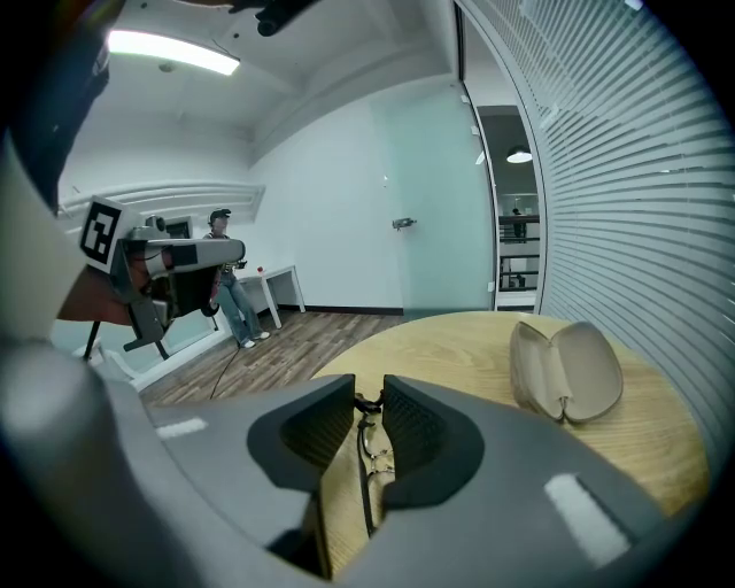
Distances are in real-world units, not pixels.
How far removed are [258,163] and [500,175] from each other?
10.914 feet

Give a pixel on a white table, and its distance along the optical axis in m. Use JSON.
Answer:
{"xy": [271, 301], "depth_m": 2.084}

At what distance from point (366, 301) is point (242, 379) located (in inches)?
59.60

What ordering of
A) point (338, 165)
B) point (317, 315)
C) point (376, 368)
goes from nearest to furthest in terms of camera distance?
point (376, 368)
point (338, 165)
point (317, 315)

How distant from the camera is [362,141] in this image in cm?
147.3

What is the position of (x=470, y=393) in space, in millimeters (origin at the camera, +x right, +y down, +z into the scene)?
(128, 132, 187)

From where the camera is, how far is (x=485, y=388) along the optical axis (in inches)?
7.35

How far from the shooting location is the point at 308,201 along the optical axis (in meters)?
1.981

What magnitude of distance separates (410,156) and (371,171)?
0.416 metres

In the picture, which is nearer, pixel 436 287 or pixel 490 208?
pixel 490 208

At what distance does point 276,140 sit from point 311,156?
0.870 m

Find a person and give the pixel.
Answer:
(229, 286)

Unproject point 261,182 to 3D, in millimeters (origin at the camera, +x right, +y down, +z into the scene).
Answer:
(-1723, -1721, 2234)

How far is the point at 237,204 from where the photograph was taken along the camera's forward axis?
2263 mm

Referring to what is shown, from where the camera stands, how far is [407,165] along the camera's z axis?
1376 millimetres

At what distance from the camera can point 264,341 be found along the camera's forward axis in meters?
1.838

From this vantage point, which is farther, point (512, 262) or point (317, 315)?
point (317, 315)

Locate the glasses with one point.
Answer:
[371, 442]

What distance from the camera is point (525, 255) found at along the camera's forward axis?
1.377 meters

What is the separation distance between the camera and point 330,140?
159.8 cm
